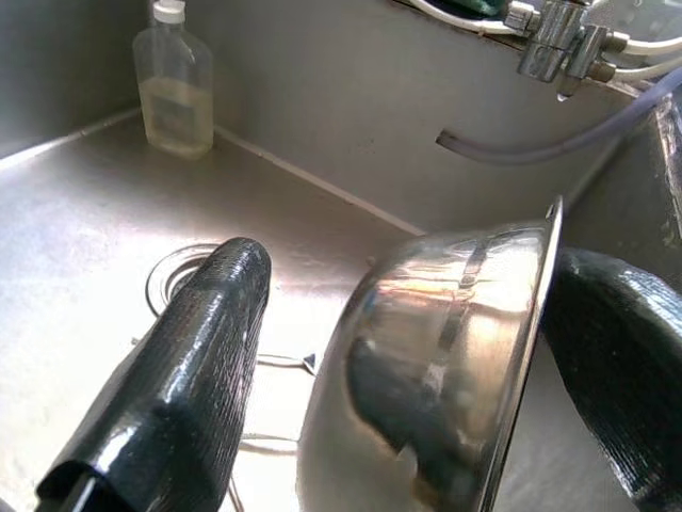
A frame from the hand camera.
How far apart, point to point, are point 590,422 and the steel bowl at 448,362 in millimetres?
Approx. 29 millimeters
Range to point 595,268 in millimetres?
Approx. 75 millimeters
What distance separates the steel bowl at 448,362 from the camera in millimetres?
Approx. 72 millimeters
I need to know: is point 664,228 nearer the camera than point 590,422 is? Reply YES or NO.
NO
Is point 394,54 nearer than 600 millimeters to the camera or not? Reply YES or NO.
YES
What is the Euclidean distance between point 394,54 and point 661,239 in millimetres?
Approx. 291 millimeters
